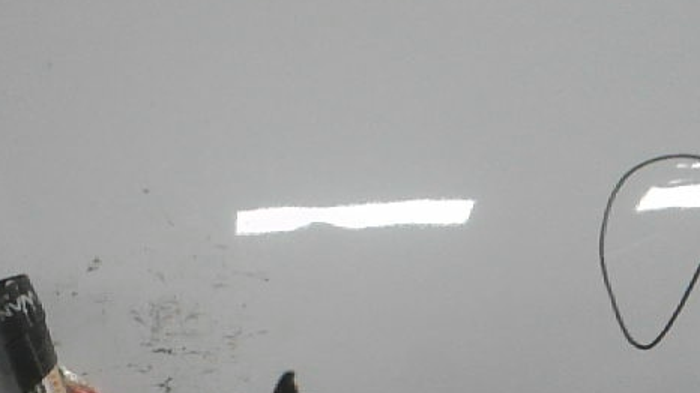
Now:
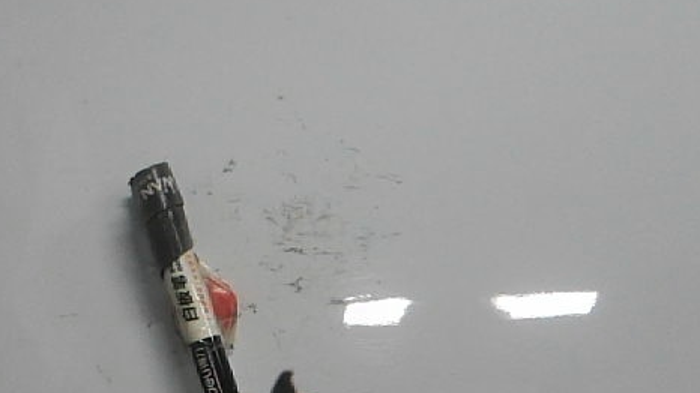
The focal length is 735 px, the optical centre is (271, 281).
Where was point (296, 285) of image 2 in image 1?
[165, 386]
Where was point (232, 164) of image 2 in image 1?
[97, 262]
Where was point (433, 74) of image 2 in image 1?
[300, 167]
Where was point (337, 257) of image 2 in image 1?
[206, 356]
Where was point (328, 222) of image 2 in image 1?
[197, 321]
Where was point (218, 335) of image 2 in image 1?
out of view
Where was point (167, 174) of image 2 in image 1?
[26, 290]
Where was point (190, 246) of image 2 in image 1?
[53, 365]
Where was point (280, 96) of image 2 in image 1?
[145, 191]
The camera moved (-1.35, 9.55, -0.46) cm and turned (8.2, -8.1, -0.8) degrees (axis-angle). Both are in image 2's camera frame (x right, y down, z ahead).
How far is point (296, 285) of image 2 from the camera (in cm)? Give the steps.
Match in image 1: (165, 386)
Lens distortion: small
With the camera's turn undone = (165, 386) rotated by (-8.2, 8.1, 0.8) degrees = (266, 494)
Parallax in y = 494 − 285 = 209 px
Pixels from centre = 494 − 281 = 213 px
Depth = (focal length × move down − pixels from centre × move ahead) / parallax = (735 × 9.55 − 213 × (-0.46)) / 209 = (7019.25 − (-97.98)) / 209 = 7117.23 / 209 = 34.1 cm
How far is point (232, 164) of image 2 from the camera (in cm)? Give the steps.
Match in image 1: (97, 262)
Lens distortion: small
With the camera's turn undone = (97, 262) rotated by (-8.2, 8.1, 0.8) degrees = (203, 365)
Parallax in y = 365 − 164 = 201 px
Pixels from centre = 365 − 281 = 84 px
Depth = (focal length × move down − pixels from centre × move ahead) / parallax = (735 × 9.55 − 84 × (-0.46)) / 201 = (7019.25 − (-38.64)) / 201 = 7057.89 / 201 = 35.1 cm
